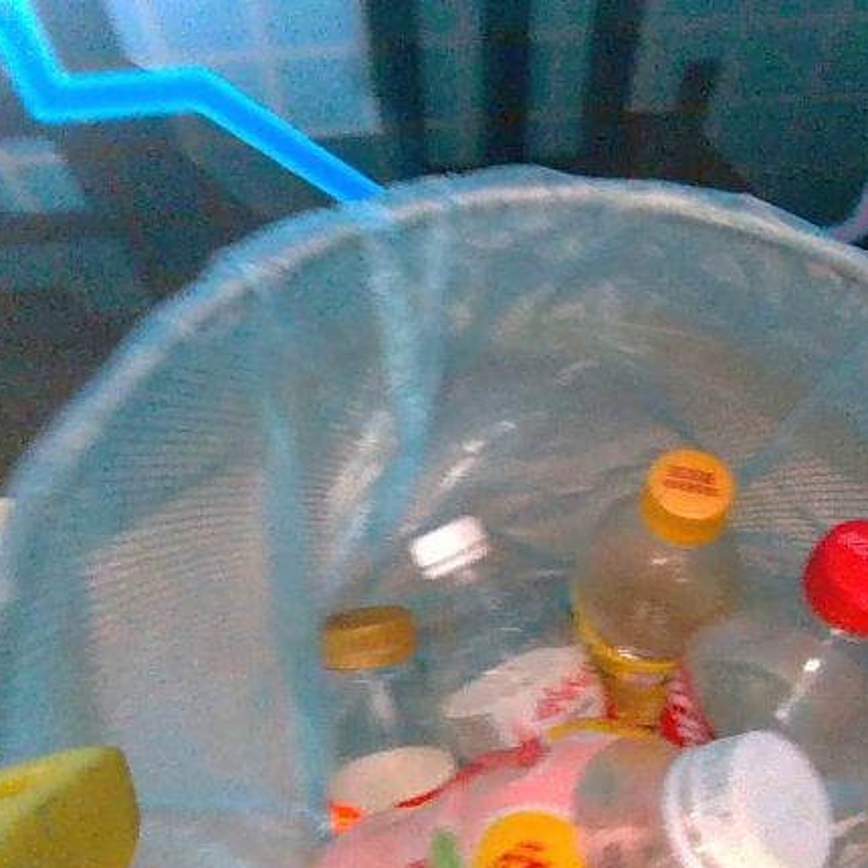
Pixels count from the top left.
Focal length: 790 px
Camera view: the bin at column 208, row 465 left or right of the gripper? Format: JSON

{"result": "left"}

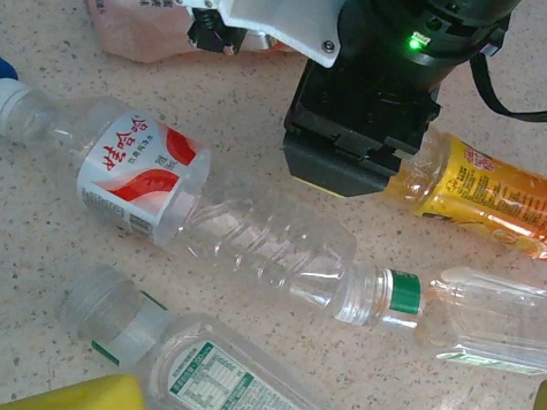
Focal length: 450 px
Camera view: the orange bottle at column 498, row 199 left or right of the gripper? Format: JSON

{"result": "right"}

